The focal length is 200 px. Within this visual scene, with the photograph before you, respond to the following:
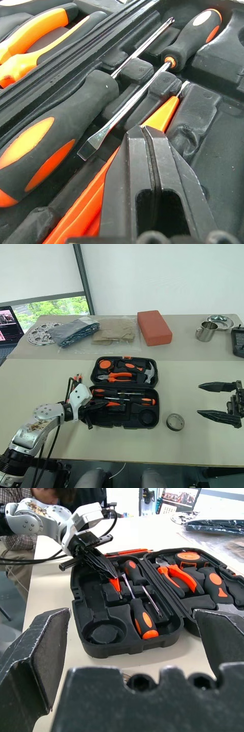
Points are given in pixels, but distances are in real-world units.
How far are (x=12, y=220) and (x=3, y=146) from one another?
3.4 centimetres

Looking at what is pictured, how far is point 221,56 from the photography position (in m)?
0.14

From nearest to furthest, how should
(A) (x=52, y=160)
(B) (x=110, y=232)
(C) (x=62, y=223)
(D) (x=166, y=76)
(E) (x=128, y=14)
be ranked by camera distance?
(B) (x=110, y=232) → (C) (x=62, y=223) → (A) (x=52, y=160) → (D) (x=166, y=76) → (E) (x=128, y=14)

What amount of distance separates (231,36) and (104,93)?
110 mm

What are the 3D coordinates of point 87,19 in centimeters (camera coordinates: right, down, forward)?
(-2.7, -8.0, 15.6)

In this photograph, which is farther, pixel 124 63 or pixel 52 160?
pixel 124 63

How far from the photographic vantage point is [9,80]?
127 millimetres

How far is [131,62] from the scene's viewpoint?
0.441 feet

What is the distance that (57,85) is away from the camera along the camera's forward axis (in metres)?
0.12

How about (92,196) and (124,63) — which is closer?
(92,196)

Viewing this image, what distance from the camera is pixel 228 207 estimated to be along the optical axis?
99 mm

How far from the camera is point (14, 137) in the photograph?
0.323 ft

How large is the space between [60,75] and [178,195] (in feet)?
0.31

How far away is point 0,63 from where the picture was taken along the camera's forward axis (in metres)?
0.14

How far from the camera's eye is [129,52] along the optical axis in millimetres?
153

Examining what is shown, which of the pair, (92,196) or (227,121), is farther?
(227,121)

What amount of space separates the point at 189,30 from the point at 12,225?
169 mm

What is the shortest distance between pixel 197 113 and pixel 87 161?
2.58 inches

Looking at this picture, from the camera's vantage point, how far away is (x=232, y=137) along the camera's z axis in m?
0.12

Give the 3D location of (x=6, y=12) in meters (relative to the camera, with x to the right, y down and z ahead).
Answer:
(-0.097, -0.093, 0.169)

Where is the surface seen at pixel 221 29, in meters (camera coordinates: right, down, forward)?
(0.088, -0.082, 0.174)

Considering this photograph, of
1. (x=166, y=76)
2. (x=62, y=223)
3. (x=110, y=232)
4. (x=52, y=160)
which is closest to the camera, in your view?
(x=110, y=232)

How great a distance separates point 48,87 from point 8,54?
5.4 cm
